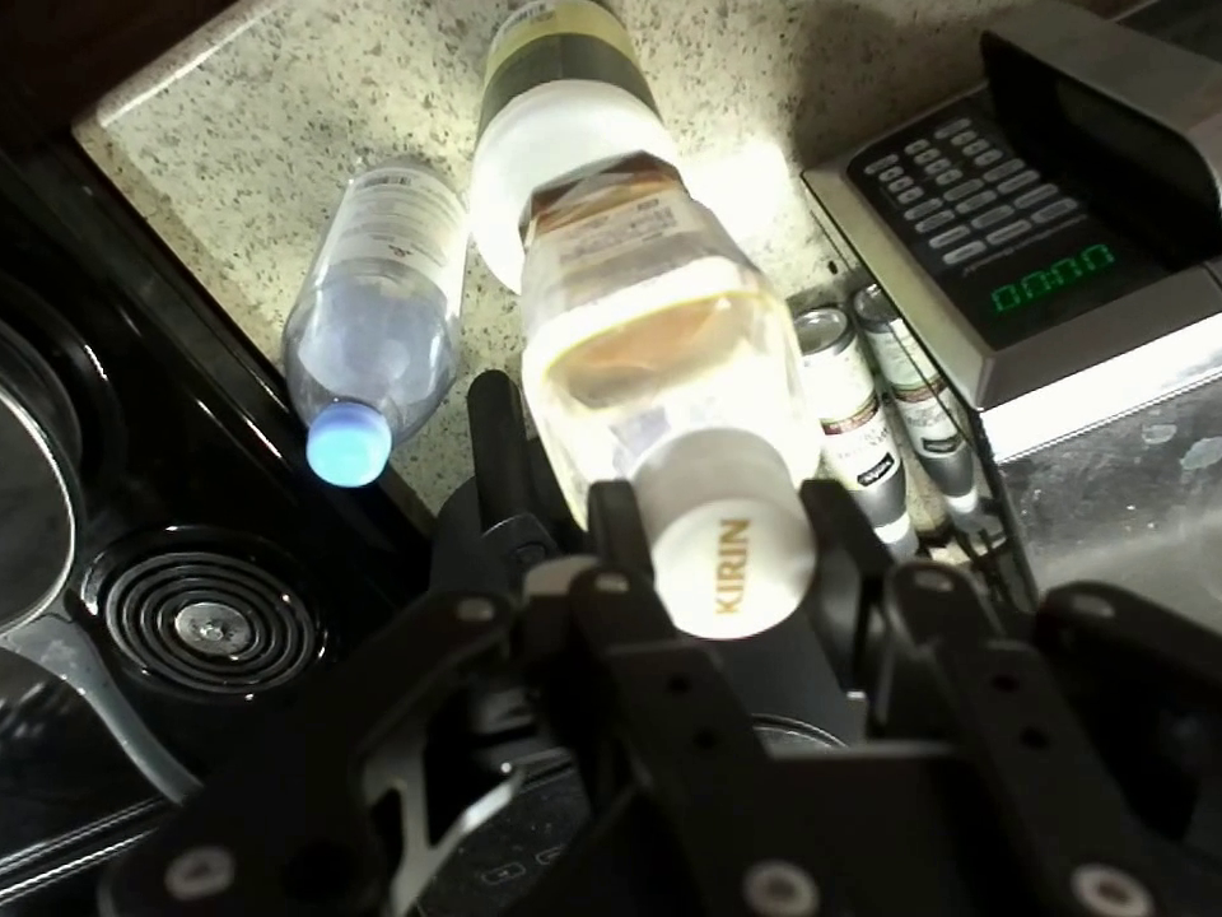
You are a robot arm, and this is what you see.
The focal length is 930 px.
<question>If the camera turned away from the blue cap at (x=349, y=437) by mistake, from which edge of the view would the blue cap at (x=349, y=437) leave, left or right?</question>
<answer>left</answer>
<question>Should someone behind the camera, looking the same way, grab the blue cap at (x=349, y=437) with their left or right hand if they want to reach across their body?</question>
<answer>right</answer>
